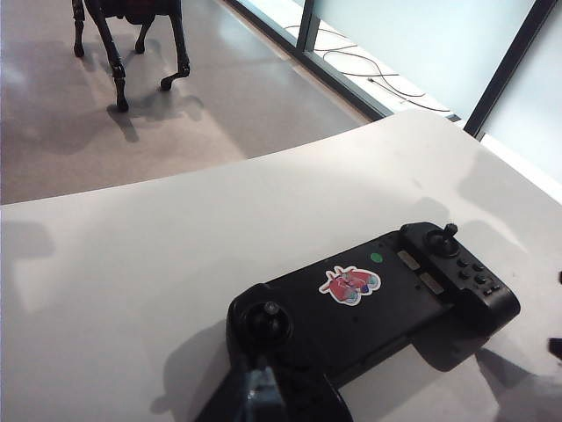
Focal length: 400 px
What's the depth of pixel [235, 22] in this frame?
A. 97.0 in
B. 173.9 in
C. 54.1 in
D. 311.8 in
A
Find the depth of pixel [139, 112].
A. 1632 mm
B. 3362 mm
A
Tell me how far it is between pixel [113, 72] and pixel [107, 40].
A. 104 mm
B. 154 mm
A
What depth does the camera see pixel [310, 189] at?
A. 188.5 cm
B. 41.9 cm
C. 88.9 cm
B
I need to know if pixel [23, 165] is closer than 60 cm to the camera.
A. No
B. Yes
A
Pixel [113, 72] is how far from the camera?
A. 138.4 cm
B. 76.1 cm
A
